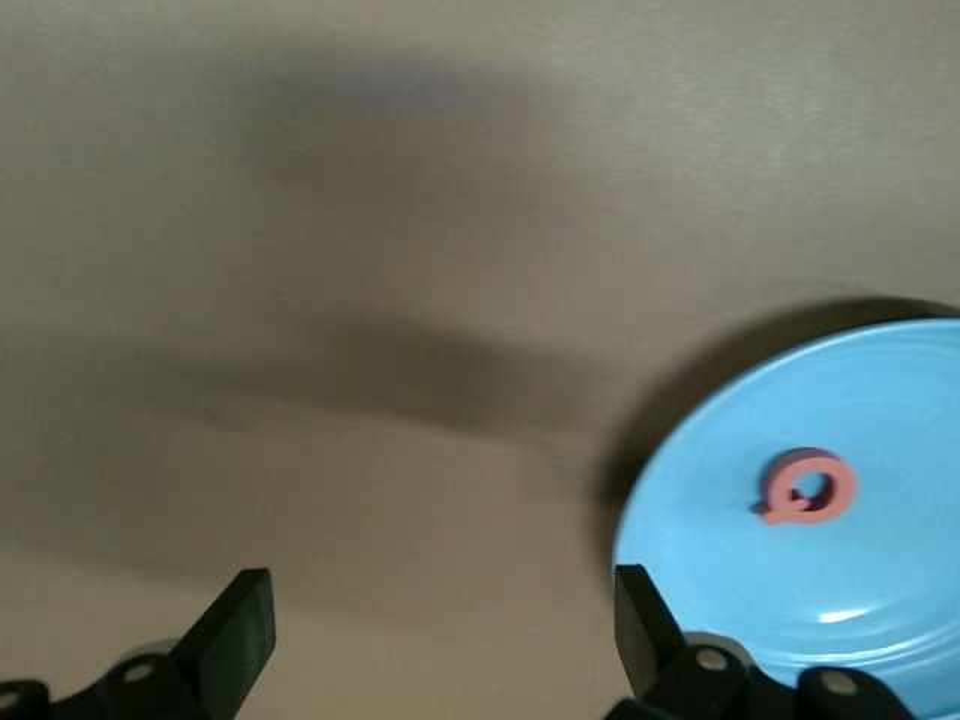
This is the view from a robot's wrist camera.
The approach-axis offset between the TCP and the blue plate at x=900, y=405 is 5.5 cm.
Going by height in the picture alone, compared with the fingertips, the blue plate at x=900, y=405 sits higher.
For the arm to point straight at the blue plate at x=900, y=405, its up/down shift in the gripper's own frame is 3.7 cm up.
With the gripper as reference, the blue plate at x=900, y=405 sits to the right.
